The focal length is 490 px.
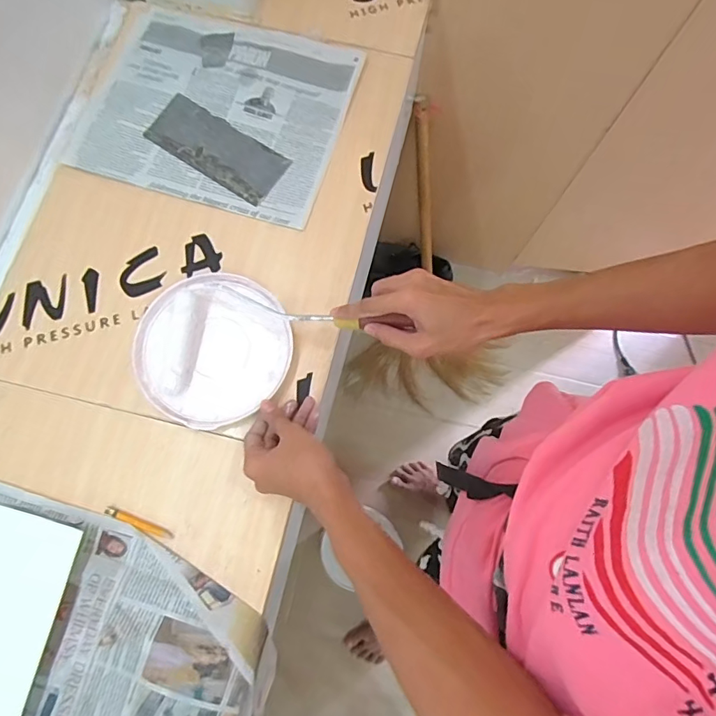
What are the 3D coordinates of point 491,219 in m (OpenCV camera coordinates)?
(0.333, -0.344, 1.223)

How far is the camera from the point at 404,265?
4.782 ft

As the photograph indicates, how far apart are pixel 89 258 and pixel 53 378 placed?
148 millimetres

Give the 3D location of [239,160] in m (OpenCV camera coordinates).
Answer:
(-0.150, -0.250, 0.621)

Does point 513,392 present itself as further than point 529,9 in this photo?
Yes

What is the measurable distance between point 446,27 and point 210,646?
35.76 inches

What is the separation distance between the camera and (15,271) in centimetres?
58.5

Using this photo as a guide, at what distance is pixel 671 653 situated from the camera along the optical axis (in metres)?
0.239

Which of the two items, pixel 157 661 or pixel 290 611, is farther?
pixel 290 611

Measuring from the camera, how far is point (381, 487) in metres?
1.326

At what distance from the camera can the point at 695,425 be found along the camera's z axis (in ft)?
0.912

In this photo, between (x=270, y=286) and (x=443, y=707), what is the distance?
17.22 inches

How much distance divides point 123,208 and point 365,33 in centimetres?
40.0

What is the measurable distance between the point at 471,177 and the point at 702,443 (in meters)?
0.938

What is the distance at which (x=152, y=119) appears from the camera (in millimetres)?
634

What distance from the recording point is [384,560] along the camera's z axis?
1.283ft

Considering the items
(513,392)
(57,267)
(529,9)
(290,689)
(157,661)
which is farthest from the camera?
(513,392)

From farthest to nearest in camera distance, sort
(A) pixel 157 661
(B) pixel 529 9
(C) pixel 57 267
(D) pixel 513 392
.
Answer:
(D) pixel 513 392
(B) pixel 529 9
(C) pixel 57 267
(A) pixel 157 661

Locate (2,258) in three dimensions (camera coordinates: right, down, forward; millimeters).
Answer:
(-426, -119, 589)

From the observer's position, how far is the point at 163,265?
1.940ft

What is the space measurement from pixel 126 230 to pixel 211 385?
8.96 inches

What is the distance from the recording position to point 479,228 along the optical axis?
1.252m

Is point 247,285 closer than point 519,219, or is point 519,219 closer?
point 247,285
